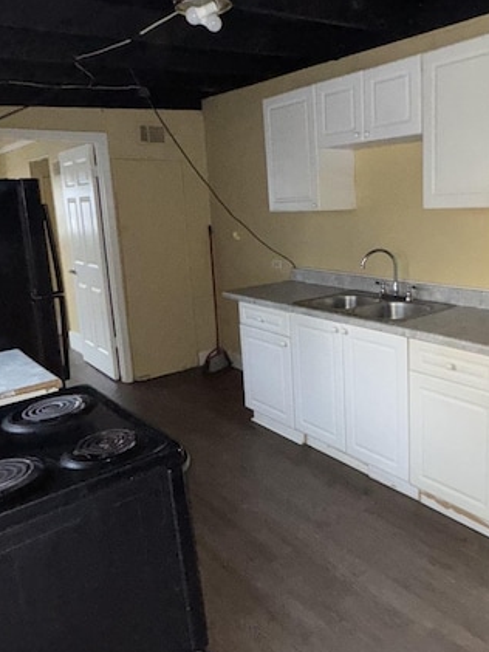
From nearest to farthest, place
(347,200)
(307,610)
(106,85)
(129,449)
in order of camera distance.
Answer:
(129,449) < (307,610) < (347,200) < (106,85)

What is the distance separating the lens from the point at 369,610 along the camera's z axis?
216 centimetres

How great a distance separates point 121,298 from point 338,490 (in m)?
2.64

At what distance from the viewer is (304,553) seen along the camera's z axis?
2.55m

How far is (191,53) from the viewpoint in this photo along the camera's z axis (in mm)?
3568

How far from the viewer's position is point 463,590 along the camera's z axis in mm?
2186

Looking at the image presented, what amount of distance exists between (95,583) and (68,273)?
473 cm

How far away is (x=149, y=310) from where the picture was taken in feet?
16.5

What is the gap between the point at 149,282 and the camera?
4.97 metres

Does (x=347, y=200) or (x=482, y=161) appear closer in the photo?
(x=482, y=161)

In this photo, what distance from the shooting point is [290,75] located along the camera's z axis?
3.93 meters

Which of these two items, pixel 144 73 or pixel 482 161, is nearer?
pixel 482 161

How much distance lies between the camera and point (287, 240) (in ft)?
14.0

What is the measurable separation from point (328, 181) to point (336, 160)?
0.48ft

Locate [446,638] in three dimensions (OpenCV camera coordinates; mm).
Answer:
(732, 1112, 1980)

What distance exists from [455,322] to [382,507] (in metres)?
1.00

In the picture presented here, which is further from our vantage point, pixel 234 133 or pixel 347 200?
pixel 234 133

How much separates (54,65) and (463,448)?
3.43 metres

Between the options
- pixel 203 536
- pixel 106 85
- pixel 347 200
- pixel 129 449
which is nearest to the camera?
pixel 129 449

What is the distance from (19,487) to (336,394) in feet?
6.66

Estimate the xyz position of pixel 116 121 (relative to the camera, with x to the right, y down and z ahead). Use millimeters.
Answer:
(-973, -1637, 4594)

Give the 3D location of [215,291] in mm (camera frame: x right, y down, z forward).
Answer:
(-221, -330, 5272)

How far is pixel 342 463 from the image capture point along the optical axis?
10.7ft
